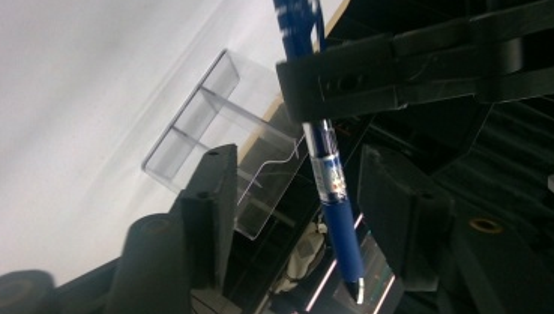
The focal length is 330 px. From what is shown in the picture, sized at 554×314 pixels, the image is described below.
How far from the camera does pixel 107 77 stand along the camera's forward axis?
18.7cm

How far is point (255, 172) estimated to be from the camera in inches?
9.69

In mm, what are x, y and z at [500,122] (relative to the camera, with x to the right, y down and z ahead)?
(1529, -237, 2247)

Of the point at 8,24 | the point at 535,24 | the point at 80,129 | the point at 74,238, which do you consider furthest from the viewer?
the point at 74,238

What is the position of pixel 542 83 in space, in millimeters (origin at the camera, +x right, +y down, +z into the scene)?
(57, -16, 71)

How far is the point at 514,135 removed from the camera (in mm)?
2221

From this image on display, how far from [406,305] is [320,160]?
230.3cm

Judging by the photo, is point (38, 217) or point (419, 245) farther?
point (38, 217)

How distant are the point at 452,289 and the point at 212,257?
5.2 centimetres

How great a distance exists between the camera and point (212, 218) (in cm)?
7.3

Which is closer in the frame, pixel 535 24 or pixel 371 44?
pixel 535 24

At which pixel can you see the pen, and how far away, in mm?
(332, 190), 131 mm

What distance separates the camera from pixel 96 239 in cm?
25.8

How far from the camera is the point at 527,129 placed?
2214 mm

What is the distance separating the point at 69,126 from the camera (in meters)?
0.18

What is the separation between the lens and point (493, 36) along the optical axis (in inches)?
2.79

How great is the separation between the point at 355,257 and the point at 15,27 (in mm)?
171

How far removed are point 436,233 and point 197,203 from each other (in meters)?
0.05
